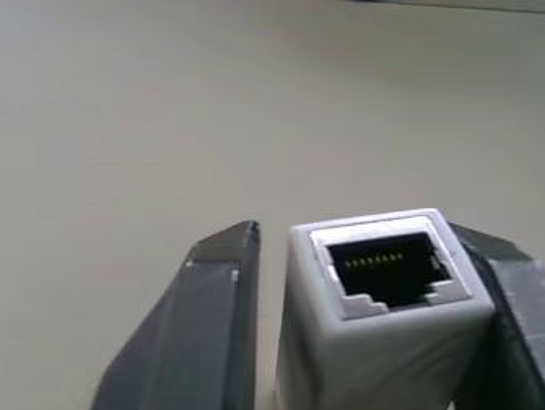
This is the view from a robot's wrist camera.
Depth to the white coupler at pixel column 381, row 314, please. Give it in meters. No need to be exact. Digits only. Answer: 0.07
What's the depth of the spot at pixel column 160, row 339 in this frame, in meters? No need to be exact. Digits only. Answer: 0.07
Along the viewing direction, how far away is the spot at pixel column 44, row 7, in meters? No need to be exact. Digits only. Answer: 0.19
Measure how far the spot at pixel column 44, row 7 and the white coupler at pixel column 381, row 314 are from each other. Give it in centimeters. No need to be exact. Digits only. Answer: 16
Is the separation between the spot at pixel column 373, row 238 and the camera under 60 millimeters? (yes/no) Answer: no
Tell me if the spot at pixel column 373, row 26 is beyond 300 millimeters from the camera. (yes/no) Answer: no
